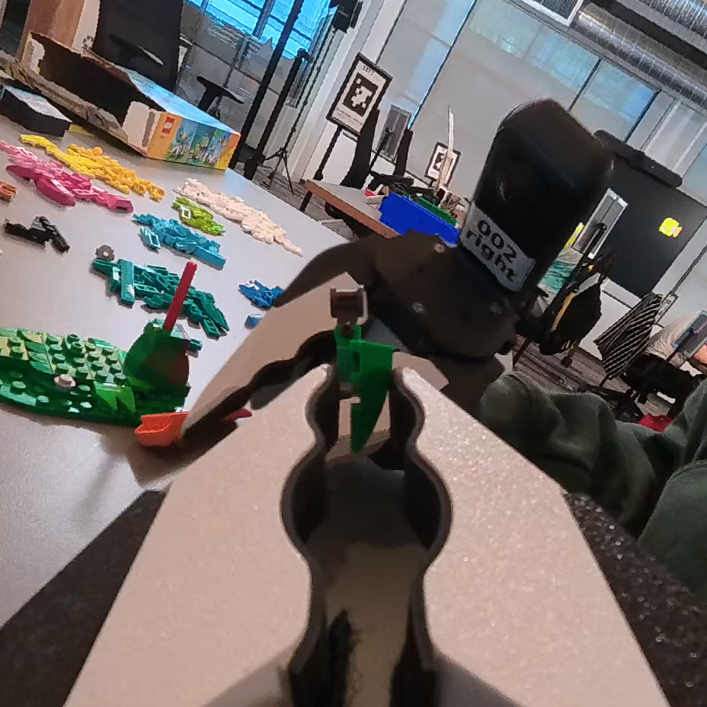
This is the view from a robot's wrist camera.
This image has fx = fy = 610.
The image puts the Lego box at pixel <180, 135> at a depth of 86.4cm.
The image puts point <300, 309> at a depth of 25.8cm.
The image puts point <377, 553> at a depth of 27.2cm.
The image puts point <215, 227> at a depth of 65.1cm.
The image puts point <118, 525> at a depth of 8.7cm.
The image puts point <206, 320> at a depth of 41.5cm.
The scene depth at point <539, 163> is 23.3cm.
Along the camera's viewing axis, point <65, 302> is 34.3cm out.
